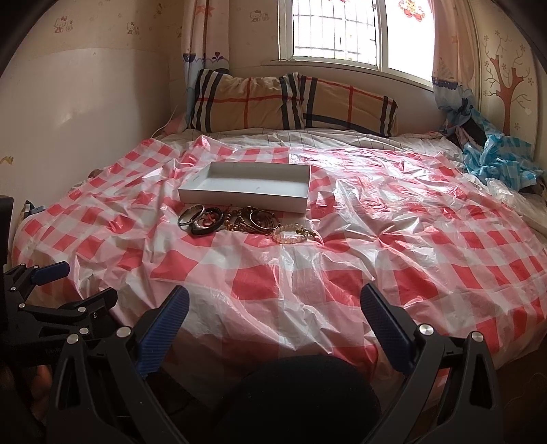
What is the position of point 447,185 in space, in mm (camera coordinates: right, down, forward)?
(561, -142, 499)

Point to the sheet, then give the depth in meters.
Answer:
(393,239), 0.318 meters

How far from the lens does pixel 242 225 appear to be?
379mm

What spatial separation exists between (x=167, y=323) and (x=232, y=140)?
0.98 metres

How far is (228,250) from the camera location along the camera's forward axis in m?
0.31

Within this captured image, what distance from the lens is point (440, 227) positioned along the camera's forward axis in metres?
0.33

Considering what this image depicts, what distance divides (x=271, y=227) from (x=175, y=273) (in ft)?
0.64

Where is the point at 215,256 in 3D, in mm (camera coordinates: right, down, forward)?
(-88, 41, 300)

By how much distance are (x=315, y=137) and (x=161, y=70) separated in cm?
112.3

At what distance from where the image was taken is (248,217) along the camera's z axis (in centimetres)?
40.2

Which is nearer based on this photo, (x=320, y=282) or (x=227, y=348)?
(x=227, y=348)

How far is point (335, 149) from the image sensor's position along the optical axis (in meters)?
0.78

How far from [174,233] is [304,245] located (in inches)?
8.73

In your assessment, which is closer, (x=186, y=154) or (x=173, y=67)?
(x=186, y=154)

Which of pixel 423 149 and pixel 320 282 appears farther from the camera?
pixel 423 149

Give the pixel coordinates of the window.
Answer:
(345, 34)

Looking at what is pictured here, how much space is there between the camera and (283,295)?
0.23m

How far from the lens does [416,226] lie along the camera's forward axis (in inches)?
13.13

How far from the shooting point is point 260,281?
25.0 cm
